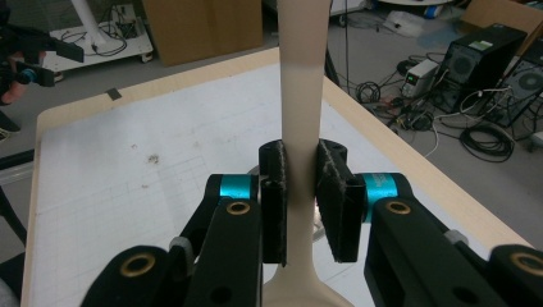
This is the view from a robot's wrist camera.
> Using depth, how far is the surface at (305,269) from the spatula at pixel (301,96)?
Approximately 97 millimeters
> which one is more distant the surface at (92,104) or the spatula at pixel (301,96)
The surface at (92,104)
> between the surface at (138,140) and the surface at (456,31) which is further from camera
The surface at (456,31)
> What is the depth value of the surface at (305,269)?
Approximately 145 millimeters
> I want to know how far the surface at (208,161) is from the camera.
Approximately 450 millimeters
